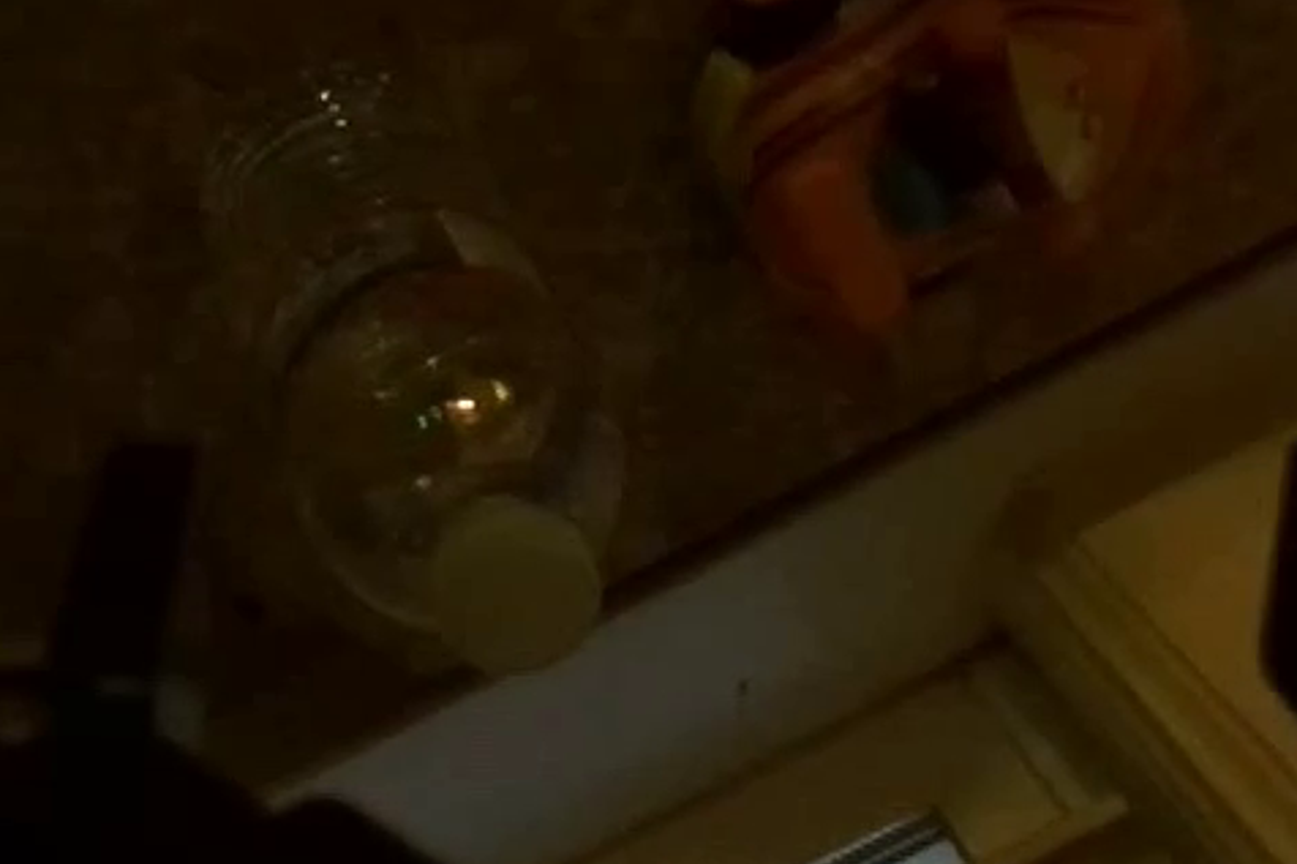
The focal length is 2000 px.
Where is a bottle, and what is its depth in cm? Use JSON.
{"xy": [440, 456], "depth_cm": 35.0}
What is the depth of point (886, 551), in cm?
63.5
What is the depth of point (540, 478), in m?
0.35
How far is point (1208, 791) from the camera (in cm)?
54.1
